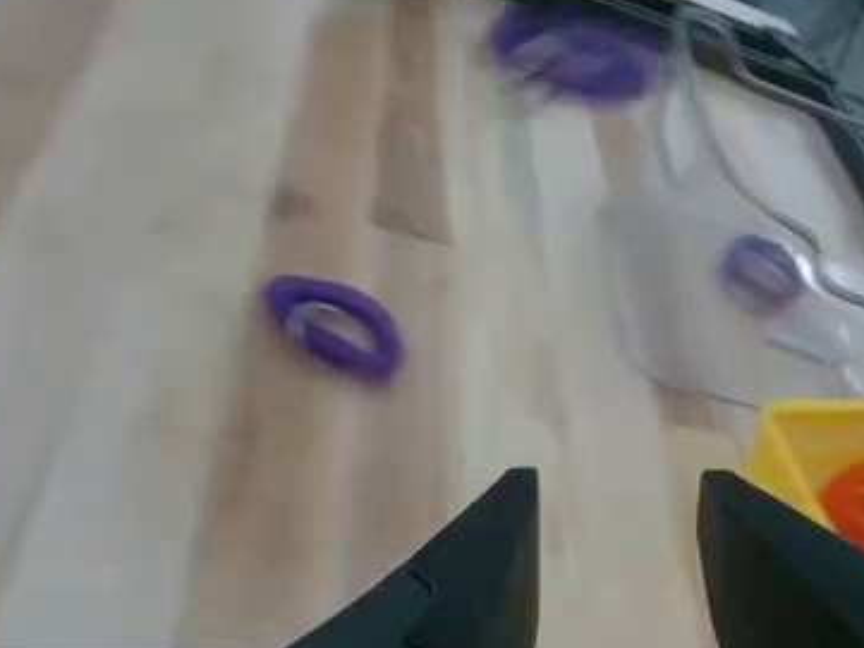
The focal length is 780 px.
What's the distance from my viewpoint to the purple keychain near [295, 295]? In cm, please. 30.1 cm
